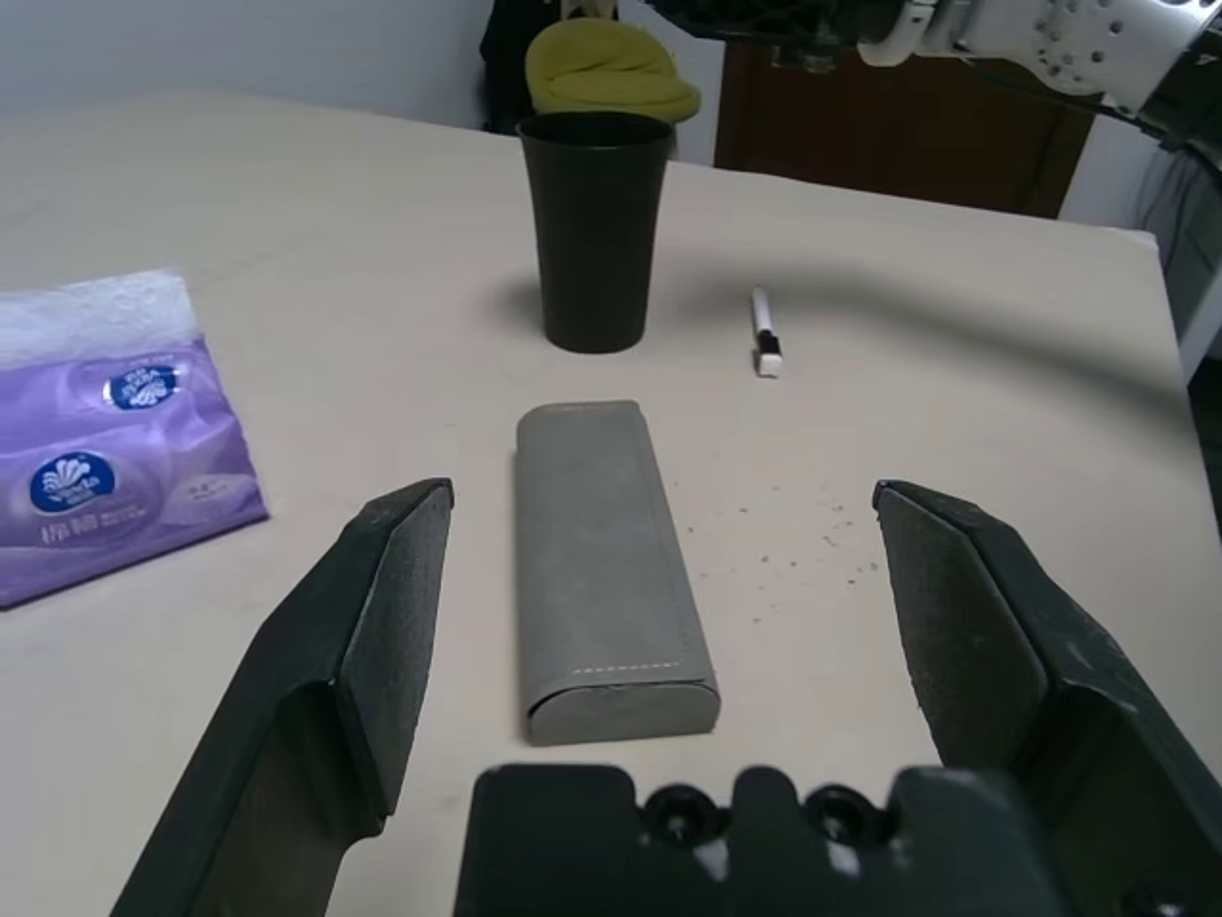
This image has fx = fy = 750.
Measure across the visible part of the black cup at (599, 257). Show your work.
Physical size ≈ 13.3 cm
Edges: (595, 114), (603, 352)
Size in the image = sqrt((603 - 595)^2 + (352 - 114)^2) = 238 px
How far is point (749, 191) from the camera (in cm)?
69.9
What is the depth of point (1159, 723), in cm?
7.0
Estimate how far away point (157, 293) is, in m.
0.290
